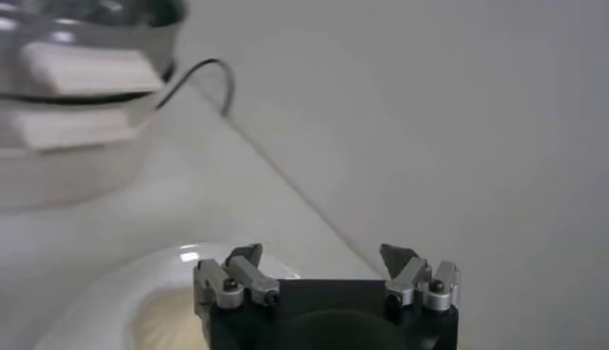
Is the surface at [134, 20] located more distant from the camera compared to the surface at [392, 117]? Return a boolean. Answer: False
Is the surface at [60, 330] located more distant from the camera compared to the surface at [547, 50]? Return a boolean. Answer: False
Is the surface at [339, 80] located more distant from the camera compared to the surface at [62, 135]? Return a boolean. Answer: True
